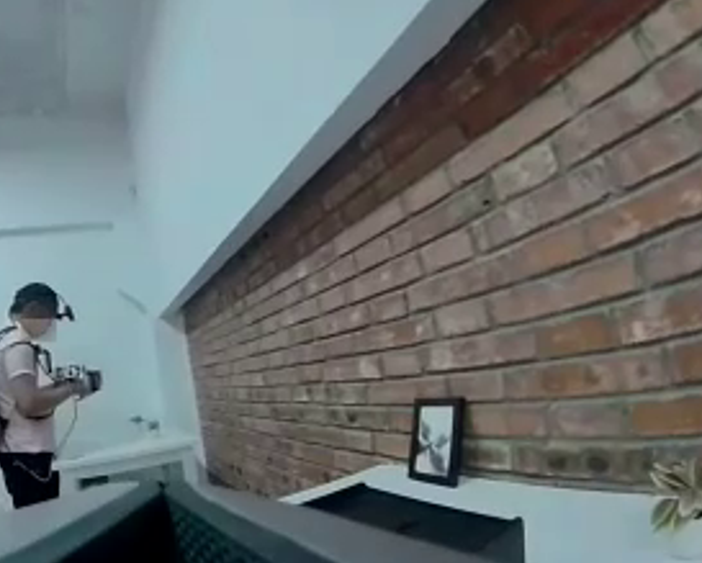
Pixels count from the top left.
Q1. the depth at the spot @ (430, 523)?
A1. 38.7 cm

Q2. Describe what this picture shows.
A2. A tilted view of a room shows a brick wall, a small framed picture and a leafy plant on a white surface, dark objects in front, and a person wearing a cap and head-mounted gear on the left.

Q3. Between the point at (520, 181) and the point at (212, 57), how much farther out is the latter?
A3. 49.1 cm

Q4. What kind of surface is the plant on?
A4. A white surface by a wall

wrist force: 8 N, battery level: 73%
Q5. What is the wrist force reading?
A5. 8 N

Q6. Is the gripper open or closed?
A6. I can't tell, because no gripper jaws can be clearly made out in this view.

